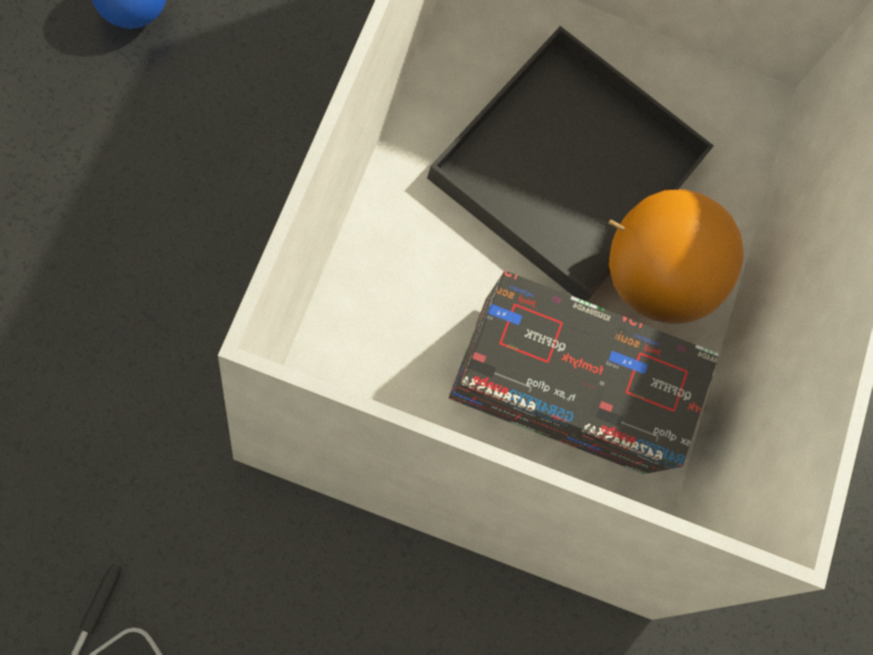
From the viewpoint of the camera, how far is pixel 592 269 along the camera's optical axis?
0.73 m

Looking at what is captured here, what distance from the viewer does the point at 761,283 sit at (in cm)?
69.3

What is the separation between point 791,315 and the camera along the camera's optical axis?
61.6 cm

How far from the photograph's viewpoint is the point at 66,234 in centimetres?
69.3

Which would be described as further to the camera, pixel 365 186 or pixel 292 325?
pixel 365 186

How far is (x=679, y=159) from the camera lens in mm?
759

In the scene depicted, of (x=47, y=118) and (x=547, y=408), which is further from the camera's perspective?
(x=47, y=118)

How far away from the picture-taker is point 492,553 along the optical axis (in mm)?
654

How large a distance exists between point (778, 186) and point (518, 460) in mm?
362

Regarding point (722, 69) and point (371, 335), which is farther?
point (722, 69)

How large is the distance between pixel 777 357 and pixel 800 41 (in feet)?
0.81

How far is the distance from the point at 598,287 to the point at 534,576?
177 millimetres

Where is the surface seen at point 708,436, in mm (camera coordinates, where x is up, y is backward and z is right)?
(-64, -682, 160)

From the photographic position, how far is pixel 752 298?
70.0 cm

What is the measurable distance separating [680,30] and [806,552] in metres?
0.42

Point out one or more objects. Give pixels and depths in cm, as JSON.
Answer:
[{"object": "box", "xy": [584, 376], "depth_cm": 62.6}]

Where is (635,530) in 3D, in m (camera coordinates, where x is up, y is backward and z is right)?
(-0.085, -0.484, 0.083)

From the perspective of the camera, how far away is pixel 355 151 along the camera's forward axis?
62.5 centimetres
